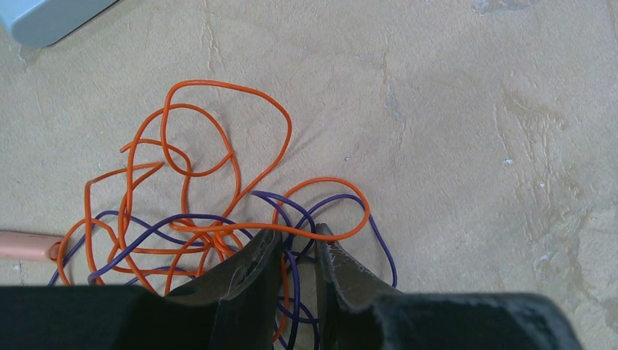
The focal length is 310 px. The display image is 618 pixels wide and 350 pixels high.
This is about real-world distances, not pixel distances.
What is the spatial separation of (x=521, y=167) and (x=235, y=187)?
0.14 metres

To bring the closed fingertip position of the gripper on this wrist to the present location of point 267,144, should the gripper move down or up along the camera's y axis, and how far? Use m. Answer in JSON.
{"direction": "up", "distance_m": 0.042}

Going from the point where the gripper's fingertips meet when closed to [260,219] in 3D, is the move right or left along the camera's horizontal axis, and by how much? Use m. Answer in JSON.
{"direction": "left", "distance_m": 0.018}

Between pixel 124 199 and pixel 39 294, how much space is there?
13.3cm

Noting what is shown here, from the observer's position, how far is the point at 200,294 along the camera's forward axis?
67mm

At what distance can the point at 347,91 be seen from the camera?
158 millimetres

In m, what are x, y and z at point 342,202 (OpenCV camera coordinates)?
(0.014, 0.012, 0.154)

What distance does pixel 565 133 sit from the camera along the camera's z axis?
155mm

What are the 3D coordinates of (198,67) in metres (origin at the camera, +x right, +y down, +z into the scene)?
(-0.059, -0.057, 0.161)

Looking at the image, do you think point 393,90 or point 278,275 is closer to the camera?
point 278,275

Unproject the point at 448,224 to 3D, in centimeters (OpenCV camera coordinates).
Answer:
(6.6, 2.3, 15.3)

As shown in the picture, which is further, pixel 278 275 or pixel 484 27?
pixel 484 27

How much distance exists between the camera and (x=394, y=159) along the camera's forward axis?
0.15m

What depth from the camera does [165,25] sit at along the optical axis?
16.2cm

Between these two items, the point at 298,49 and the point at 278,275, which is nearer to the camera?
the point at 278,275

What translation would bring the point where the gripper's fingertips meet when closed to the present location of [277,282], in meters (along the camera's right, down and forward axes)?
(-0.007, 0.018, -0.020)

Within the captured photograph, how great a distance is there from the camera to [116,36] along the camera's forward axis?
0.16 m

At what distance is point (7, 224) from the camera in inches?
6.14

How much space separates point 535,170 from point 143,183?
0.641 feet

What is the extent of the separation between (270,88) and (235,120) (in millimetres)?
24

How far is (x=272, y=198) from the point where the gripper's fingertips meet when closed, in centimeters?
2.0

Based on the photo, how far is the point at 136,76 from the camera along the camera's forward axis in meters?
0.16

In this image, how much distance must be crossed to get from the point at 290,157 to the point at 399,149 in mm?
55

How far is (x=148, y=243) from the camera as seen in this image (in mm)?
154

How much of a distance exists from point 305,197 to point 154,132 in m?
0.08
